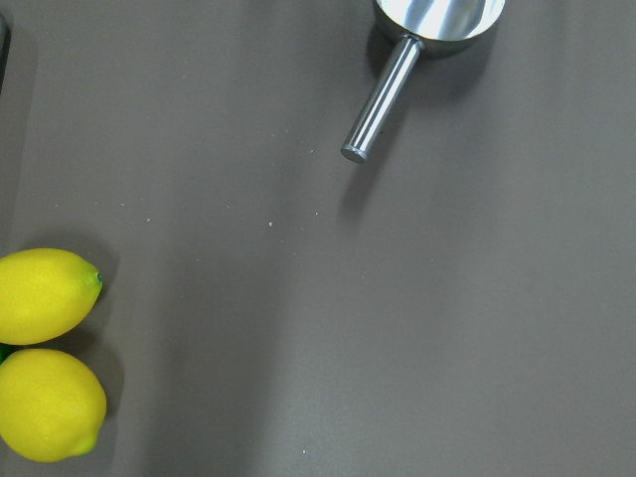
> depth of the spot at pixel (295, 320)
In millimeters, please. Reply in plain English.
Looking through the camera, the spot at pixel (295, 320) is about 360 millimetres away.
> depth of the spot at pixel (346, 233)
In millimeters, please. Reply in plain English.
Looking through the camera, the spot at pixel (346, 233) is about 362 millimetres away.
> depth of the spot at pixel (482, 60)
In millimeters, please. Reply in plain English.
Looking through the camera, the spot at pixel (482, 60) is about 366 millimetres away.
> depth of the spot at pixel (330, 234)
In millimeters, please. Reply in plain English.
Looking through the camera, the spot at pixel (330, 234) is about 363 millimetres away.
